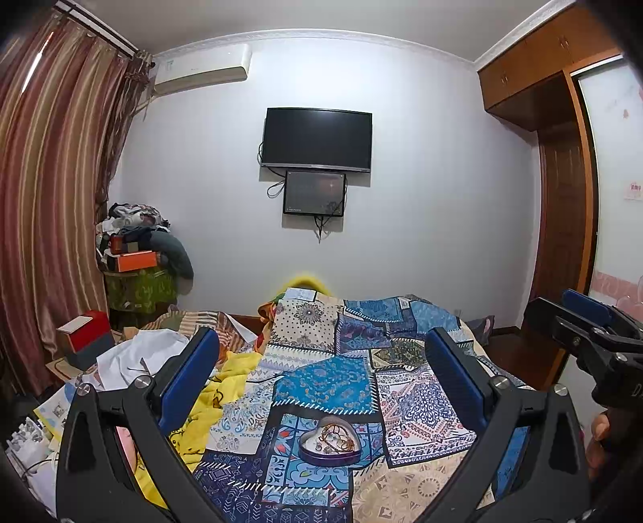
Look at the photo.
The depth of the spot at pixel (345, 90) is 152.0cm.
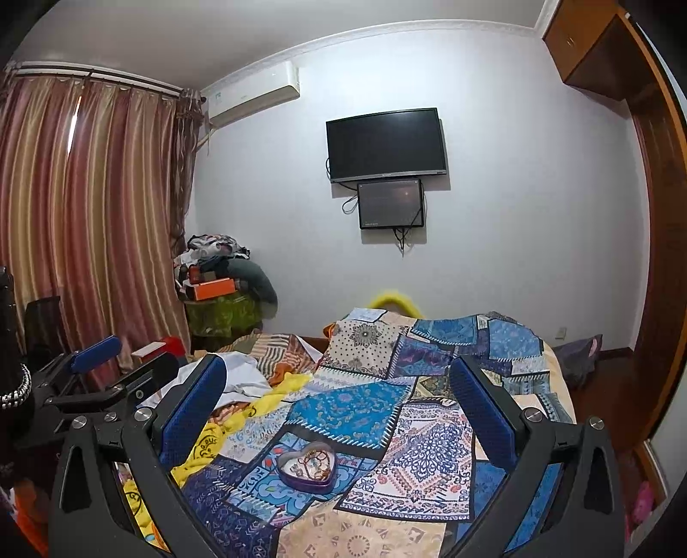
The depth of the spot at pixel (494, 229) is 139.1cm.
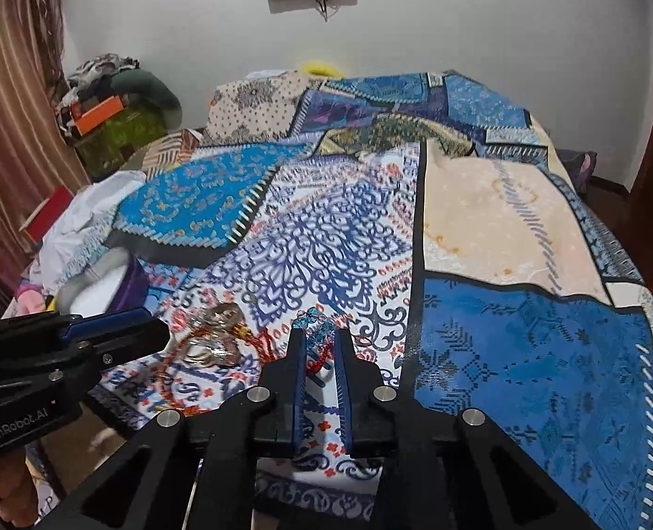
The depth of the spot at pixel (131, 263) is 21.3cm.
